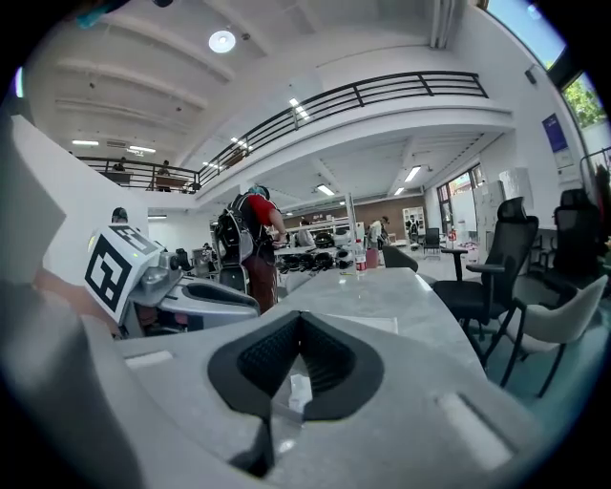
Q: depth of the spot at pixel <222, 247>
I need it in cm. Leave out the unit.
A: 108.2
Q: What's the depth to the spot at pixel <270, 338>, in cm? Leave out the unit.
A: 7.2
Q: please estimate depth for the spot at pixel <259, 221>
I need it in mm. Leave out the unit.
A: 1090
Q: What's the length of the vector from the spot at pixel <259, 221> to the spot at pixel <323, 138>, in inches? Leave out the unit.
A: 73.5
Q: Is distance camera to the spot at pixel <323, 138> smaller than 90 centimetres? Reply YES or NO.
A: NO
